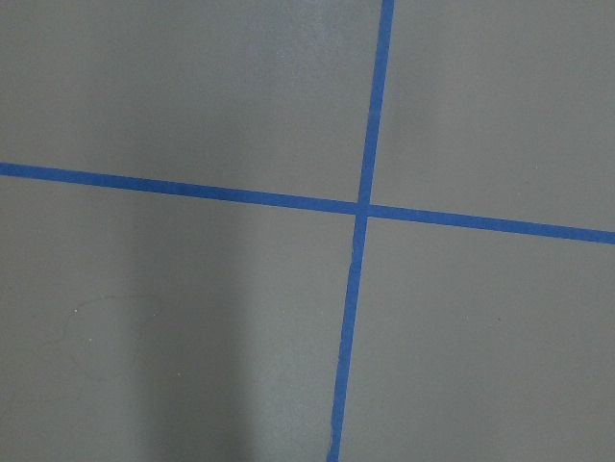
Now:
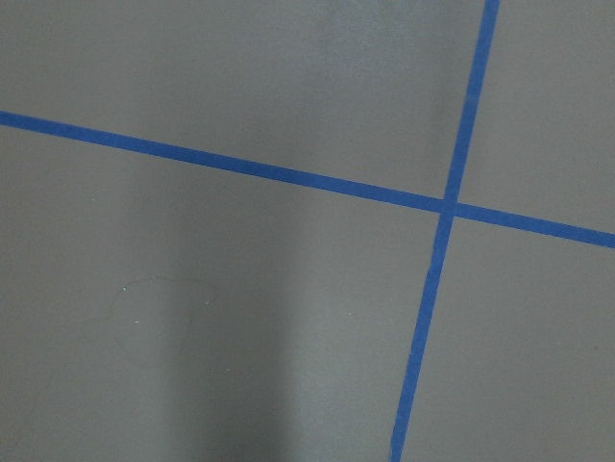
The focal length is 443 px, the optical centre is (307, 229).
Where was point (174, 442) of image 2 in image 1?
[135, 445]
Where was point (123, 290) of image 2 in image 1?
[76, 309]
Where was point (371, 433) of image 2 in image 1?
[314, 417]
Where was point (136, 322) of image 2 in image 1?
[91, 338]
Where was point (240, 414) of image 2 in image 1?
[194, 412]
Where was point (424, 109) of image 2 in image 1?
[333, 125]
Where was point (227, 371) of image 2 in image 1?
[178, 374]
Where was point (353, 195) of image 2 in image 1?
[277, 206]
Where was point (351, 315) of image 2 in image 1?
[286, 312]
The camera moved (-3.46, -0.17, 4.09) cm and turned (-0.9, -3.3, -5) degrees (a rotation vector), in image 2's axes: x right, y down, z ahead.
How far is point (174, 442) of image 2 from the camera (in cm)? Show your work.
In image 1: (135, 445)
Lens distortion: small
Corrected for the turn = (135, 445) rotated by (0.9, 3.3, 5) degrees = (148, 418)
Shift in x = 148 - 174 = -26 px
Pixels from centre = 148 - 307 = -159 px
Depth = (focal length · move right - pixels from centre · move ahead) / shift = (443 · (-3.46) - (-159) · 4.09) / (-26) = (-1532.78 - (-650.31)) / (-26) = -882.47 / (-26) = 33.9 cm
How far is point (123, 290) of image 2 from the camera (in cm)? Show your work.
In image 1: (76, 309)
Lens distortion: small
Corrected for the turn = (76, 309) rotated by (0.9, 3.3, 5) degrees = (102, 281)
Shift in x = 102 - 123 = -21 px
Pixels from centre = 102 - 307 = -205 px
Depth = (focal length · move right - pixels from centre · move ahead) / shift = (443 · (-3.46) - (-205) · 4.09) / (-21) = (-1532.78 - (-838.45)) / (-21) = -694.33 / (-21) = 33.1 cm
